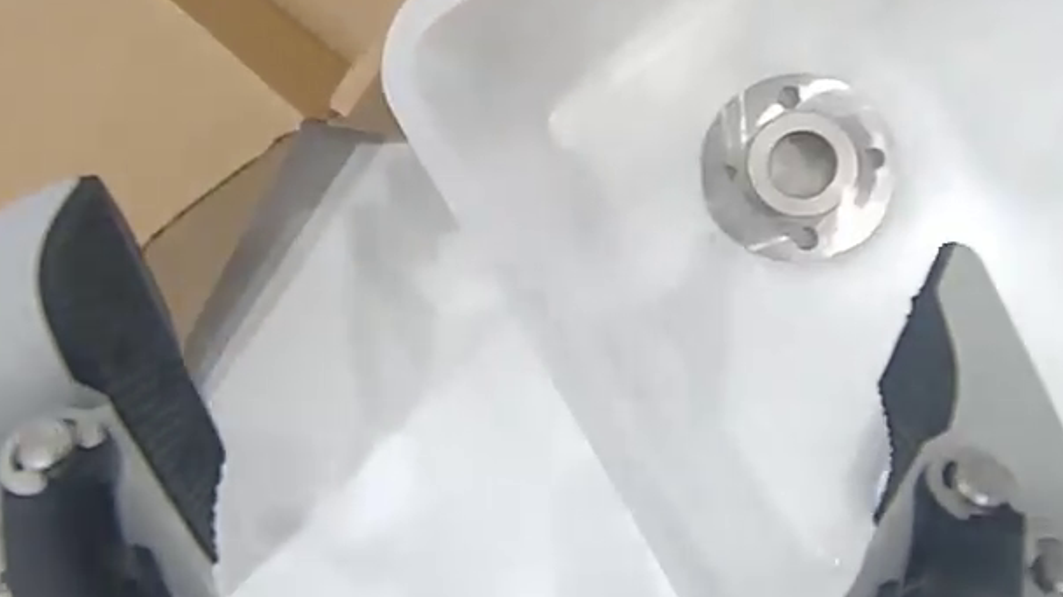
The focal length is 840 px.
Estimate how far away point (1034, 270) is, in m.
0.233
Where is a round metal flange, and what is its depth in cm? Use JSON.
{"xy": [799, 149], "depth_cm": 24.7}
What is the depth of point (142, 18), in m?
0.230
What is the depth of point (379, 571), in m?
0.276
